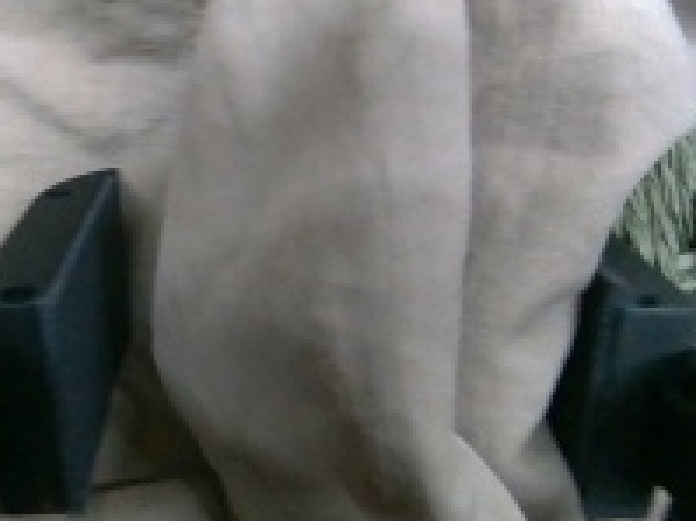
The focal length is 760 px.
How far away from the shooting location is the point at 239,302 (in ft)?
0.242

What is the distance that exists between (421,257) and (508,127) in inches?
0.54

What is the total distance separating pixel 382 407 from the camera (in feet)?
0.228

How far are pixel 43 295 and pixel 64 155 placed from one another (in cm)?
4.0

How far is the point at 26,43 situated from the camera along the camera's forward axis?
0.359 feet

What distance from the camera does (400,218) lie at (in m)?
0.065

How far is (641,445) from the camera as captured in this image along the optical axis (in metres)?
0.080

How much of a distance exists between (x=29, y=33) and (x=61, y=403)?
0.064m

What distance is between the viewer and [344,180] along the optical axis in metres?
0.065

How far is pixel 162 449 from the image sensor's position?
3.72 inches

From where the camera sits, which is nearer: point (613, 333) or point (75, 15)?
point (613, 333)

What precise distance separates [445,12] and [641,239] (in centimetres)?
6.7

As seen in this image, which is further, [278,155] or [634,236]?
[634,236]

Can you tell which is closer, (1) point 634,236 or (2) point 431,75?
(2) point 431,75

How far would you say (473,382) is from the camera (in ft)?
0.243

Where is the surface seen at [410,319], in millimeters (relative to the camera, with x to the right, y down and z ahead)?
(5, 5, 67)

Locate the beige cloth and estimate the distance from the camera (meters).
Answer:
(348, 187), 0.065 meters

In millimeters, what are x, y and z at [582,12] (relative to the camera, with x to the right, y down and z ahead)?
(19, -20, 64)
